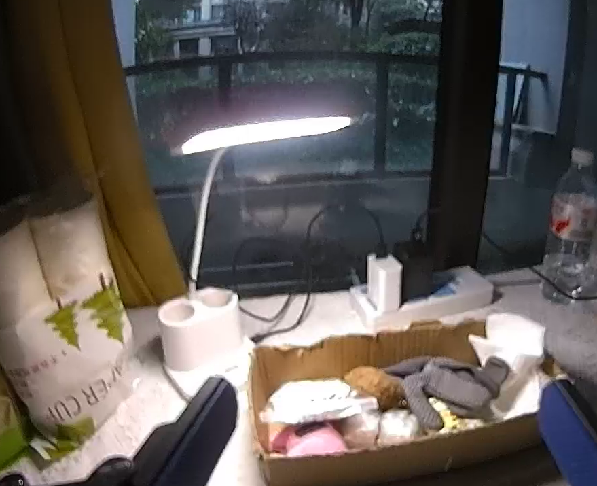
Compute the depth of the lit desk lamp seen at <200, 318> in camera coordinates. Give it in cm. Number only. 41.2
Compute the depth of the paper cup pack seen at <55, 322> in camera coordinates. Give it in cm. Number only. 30.8
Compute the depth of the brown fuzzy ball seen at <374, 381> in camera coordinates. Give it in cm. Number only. 32.0
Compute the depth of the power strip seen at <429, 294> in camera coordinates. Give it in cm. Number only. 50.8
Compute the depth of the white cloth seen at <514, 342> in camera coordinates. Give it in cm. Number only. 32.5
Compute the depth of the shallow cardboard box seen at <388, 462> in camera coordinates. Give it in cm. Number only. 26.3
